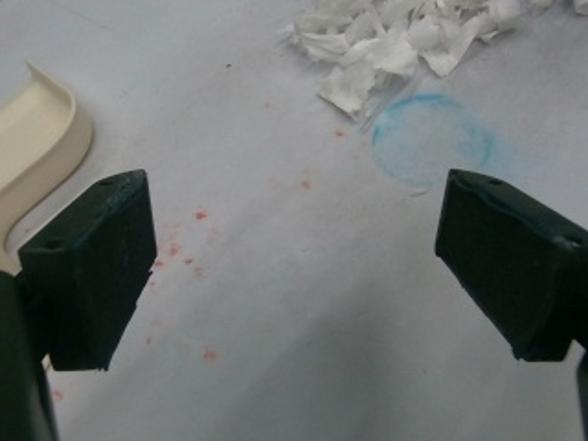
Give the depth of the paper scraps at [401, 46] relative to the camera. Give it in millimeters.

From the lens, the paper scraps at [401, 46] is about 182 millimeters away.

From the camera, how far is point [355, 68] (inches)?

Point [355, 68] has a depth from the camera of 7.2 inches.

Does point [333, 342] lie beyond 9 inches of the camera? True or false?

false

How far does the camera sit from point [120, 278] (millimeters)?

From where the picture was taken, point [120, 278] is about 86 millimeters away.

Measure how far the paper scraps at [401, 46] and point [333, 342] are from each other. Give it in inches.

A string stretched from the paper scraps at [401, 46] to point [333, 342] would measure 5.3 inches.

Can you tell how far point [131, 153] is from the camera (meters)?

The z-distance from the camera to point [131, 153] is 0.194 meters.

